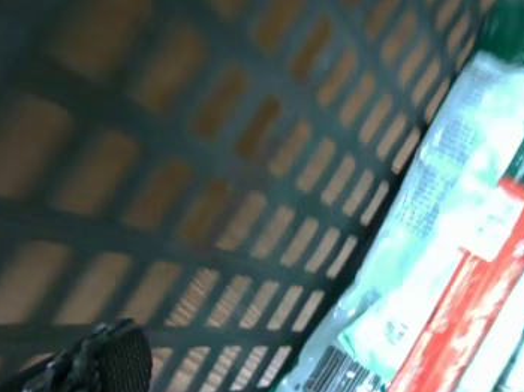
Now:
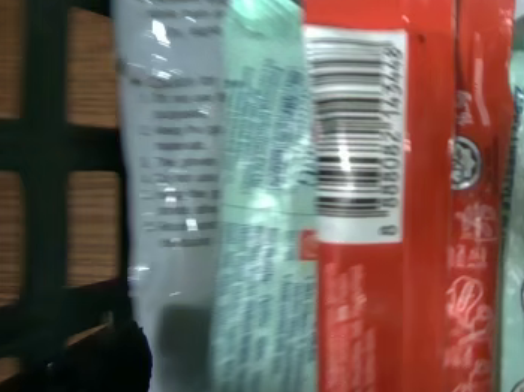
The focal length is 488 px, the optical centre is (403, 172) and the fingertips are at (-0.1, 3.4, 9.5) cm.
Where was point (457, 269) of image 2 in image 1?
[505, 276]
